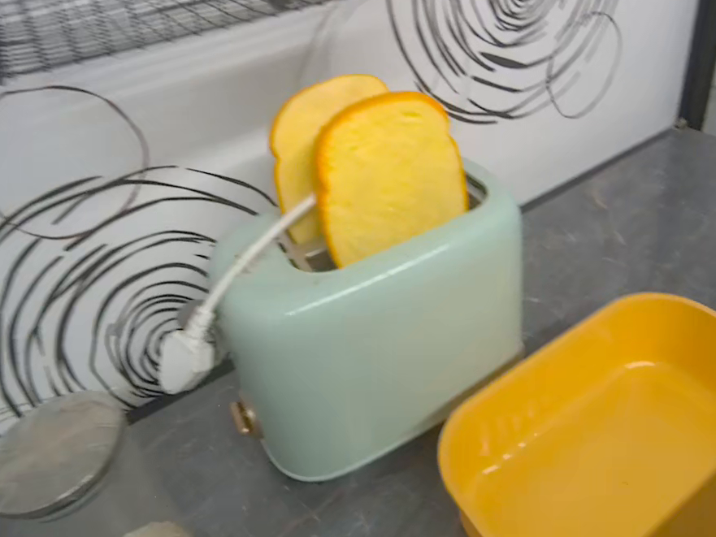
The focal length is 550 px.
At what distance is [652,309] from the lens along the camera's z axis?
42.1 centimetres

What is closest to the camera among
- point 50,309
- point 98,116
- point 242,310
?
point 242,310

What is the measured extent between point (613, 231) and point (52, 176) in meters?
0.549

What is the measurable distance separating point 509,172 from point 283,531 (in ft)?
1.510

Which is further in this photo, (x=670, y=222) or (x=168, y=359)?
(x=670, y=222)

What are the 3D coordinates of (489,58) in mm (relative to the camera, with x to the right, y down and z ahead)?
(147, -216, 588)

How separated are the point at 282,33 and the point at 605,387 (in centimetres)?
39.2

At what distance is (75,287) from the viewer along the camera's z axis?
489 millimetres

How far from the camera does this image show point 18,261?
0.458 meters

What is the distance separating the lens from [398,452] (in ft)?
1.416

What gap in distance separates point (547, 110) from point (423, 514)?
477 mm

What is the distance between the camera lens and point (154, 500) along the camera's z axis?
13.03 inches

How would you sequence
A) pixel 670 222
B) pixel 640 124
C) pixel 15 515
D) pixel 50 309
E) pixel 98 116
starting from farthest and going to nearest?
pixel 640 124 → pixel 670 222 → pixel 50 309 → pixel 98 116 → pixel 15 515

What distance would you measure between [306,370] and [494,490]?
162 millimetres

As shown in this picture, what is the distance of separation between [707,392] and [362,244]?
0.295 m

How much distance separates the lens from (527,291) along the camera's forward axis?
547 mm

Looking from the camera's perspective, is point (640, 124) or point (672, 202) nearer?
point (672, 202)

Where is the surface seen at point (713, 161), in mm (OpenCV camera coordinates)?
(456, -129, 665)

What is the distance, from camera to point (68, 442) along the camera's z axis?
0.964 feet

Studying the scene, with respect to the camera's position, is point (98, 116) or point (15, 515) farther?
point (98, 116)

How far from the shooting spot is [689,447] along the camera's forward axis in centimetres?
38.5

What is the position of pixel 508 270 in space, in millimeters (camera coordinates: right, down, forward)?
(111, 2, 393)

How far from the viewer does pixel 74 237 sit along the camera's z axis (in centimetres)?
47.1
